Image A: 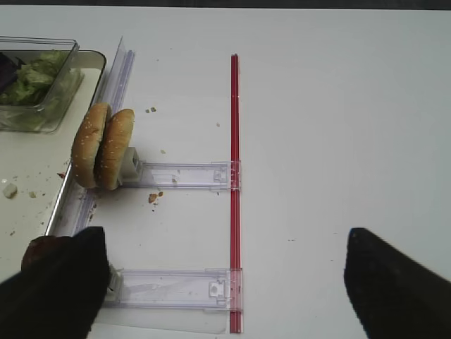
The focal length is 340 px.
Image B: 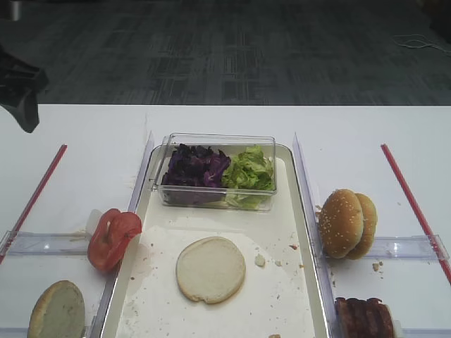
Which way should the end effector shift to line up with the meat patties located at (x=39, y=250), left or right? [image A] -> left
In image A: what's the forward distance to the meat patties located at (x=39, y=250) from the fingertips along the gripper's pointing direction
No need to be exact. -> 139 mm
